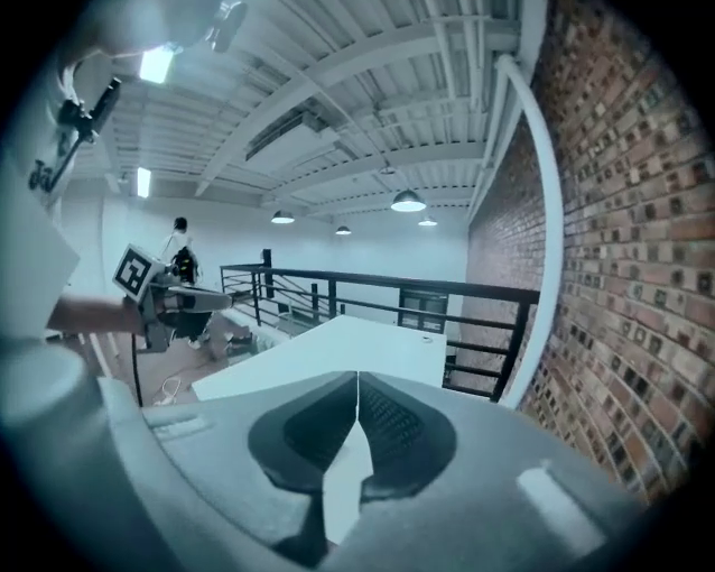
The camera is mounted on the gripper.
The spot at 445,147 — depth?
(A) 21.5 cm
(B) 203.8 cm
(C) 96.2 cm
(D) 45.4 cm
B
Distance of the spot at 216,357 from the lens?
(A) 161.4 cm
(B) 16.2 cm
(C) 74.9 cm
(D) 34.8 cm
A
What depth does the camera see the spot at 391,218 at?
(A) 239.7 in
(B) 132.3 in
A
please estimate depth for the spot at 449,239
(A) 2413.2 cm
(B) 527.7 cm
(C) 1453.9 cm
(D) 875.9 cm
B
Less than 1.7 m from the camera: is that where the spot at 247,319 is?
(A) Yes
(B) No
B
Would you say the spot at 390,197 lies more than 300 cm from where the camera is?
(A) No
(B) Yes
B
